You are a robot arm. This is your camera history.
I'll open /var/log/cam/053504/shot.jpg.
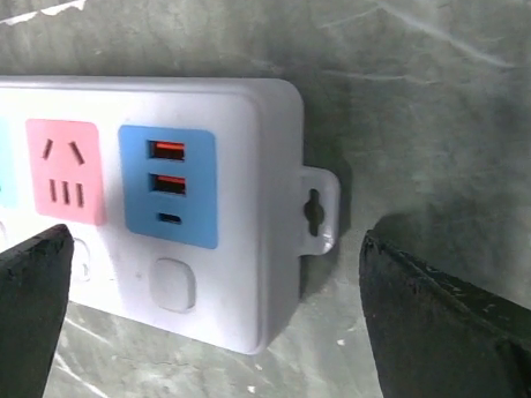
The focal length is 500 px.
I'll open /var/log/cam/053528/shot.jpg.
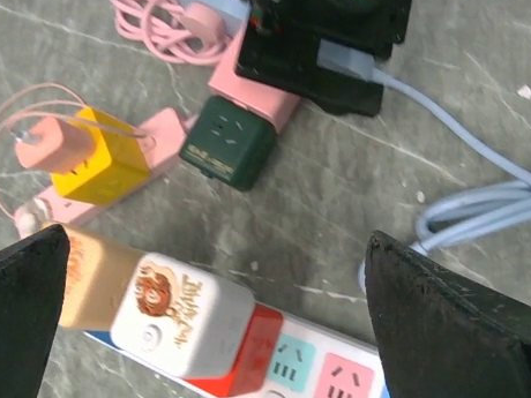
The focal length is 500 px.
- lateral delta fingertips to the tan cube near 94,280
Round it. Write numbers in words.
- left: eight centimetres
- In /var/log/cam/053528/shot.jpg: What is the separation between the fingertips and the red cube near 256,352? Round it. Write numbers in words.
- twenty-one centimetres
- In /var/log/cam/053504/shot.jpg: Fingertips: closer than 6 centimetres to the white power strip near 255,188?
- yes
